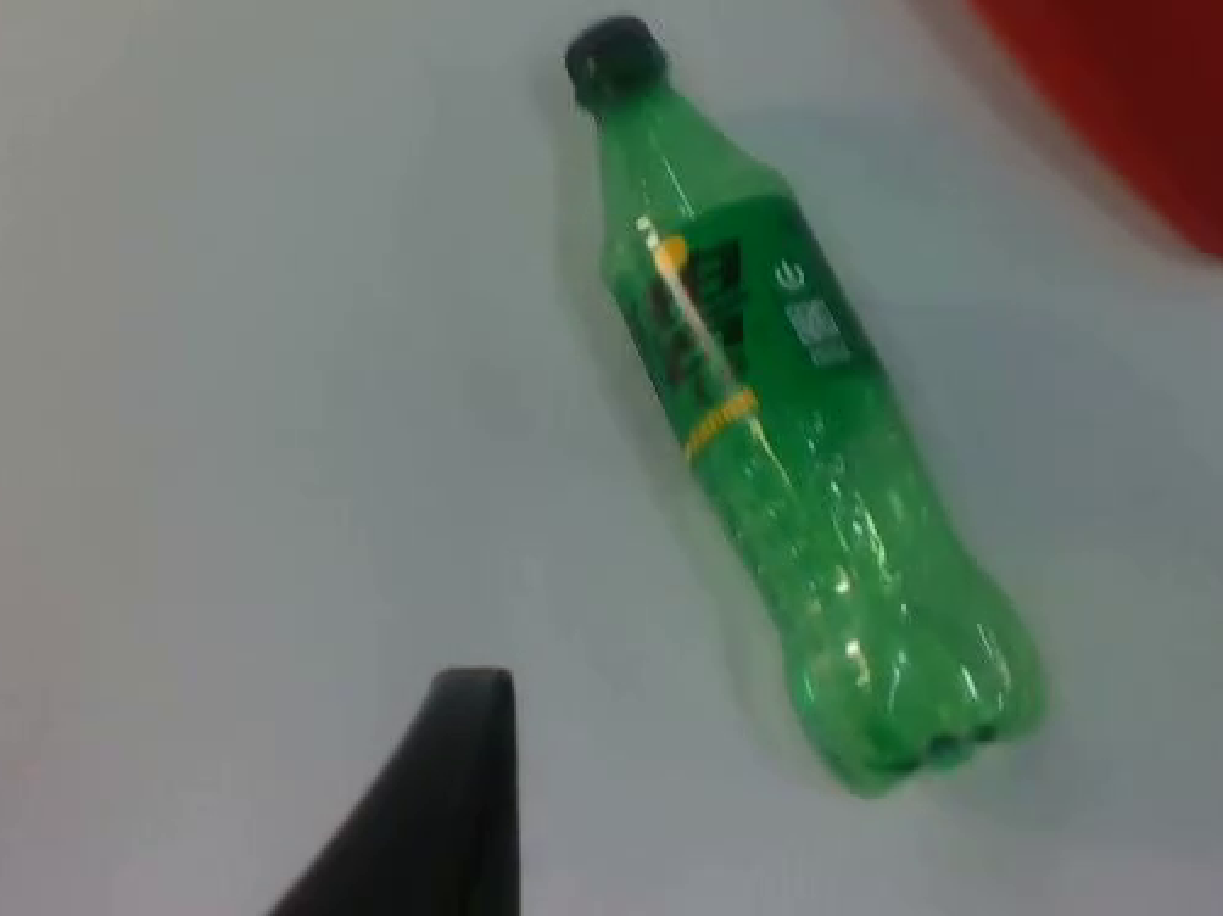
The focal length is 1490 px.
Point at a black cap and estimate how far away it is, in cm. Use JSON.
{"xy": [615, 62], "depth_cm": 45.7}
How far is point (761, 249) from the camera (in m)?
0.402
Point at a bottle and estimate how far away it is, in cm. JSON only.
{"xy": [914, 671], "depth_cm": 37.3}
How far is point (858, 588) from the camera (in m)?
0.379
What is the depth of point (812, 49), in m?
0.510
